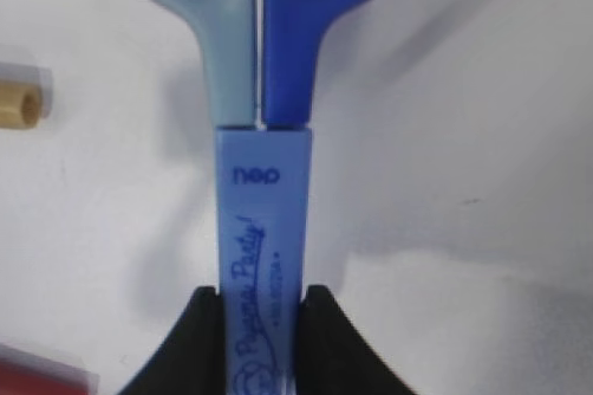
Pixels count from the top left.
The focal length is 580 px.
Query: depth from camera for the blue scissors at (261,156)
(in inches) Format: JSON
Result: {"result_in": 3.9}
Query: in gripper-cam coordinates, is the blue scissors at (261,156) an up move or a down move? Format: JSON
Result: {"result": "up"}
